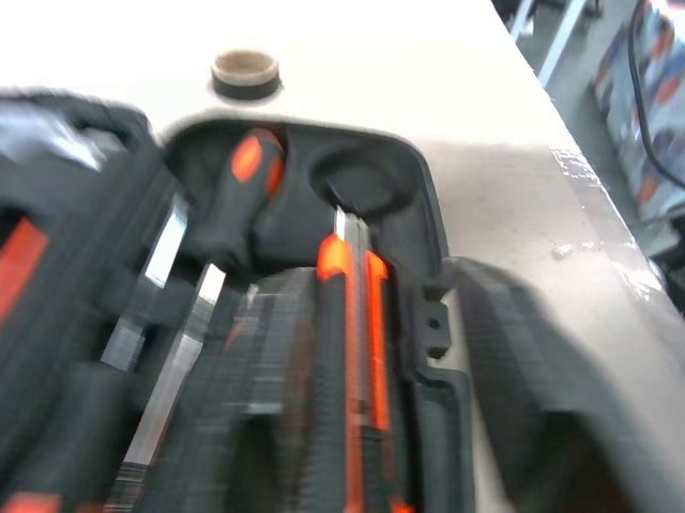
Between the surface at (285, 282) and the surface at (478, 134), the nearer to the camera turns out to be the surface at (285, 282).
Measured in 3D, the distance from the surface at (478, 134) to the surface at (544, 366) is 262 mm.
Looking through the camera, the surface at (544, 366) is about 60 mm away.
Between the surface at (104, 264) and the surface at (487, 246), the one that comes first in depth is the surface at (104, 264).
